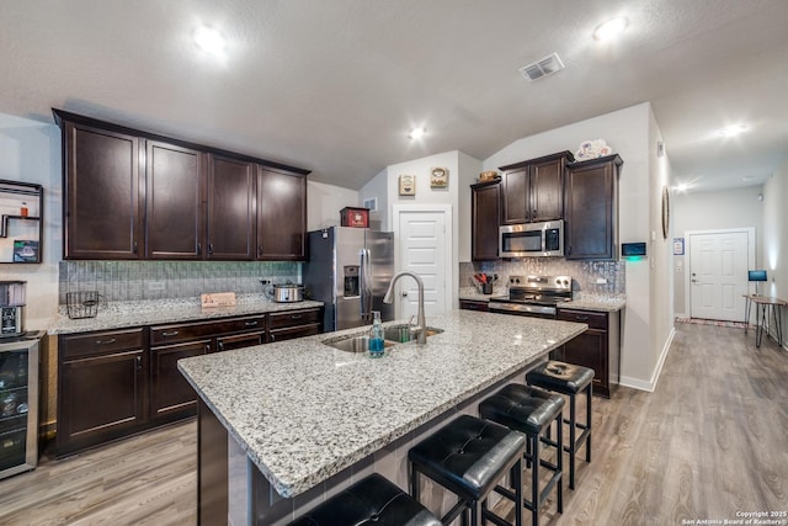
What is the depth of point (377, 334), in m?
1.56
